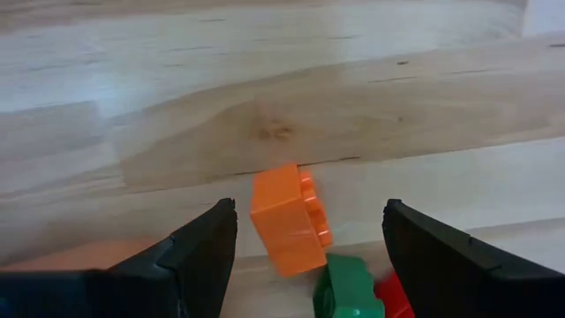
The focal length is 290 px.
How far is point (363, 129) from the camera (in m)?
0.119
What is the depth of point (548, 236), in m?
0.144
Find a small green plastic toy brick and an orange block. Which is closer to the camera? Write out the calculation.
Small green plastic toy brick: at (346, 299), depth ≈ 12.1 cm
Orange block: at (289, 220), depth ≈ 9.9 cm
Comparison: 9.9 < 12.1
Closer to the camera: orange block
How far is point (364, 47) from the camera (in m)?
0.106
